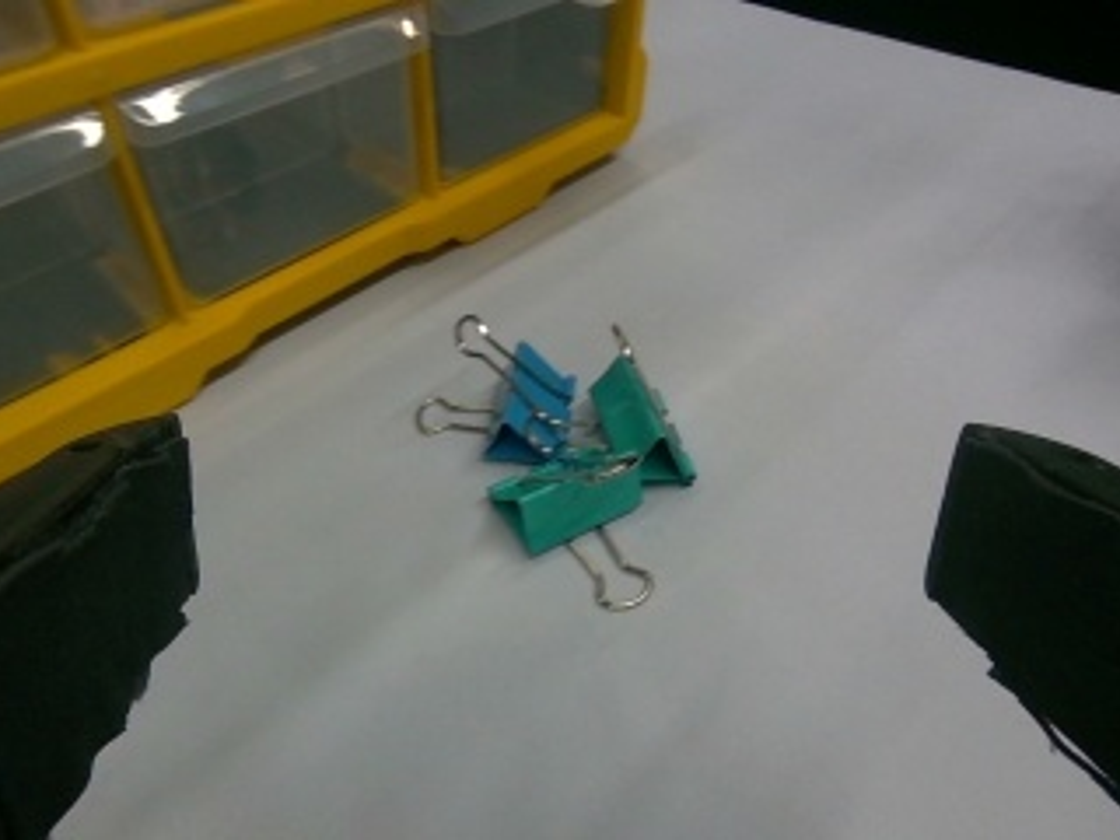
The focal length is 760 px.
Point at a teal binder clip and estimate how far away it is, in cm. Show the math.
Pixel: (635, 425)
Endpoints: (602, 430), (662, 400)
Apparent size = sqrt((662 - 602)^2 + (430 - 400)^2) = 67 px
Physical size ≈ 2.2 cm
Depth = focal length * physical size / apparent size = 760 * 2.2 / 67 = 25.0 cm
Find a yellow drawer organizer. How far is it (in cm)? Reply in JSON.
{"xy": [54, 208], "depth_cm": 22.6}
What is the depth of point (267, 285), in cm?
29.3
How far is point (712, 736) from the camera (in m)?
0.197
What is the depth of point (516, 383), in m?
0.257
